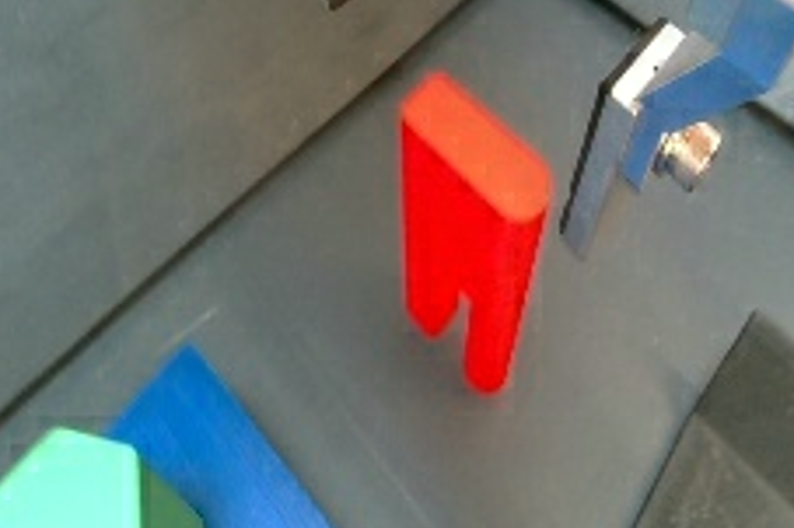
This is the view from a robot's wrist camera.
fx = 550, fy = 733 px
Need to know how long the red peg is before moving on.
~10.1 cm
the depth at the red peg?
~16.8 cm
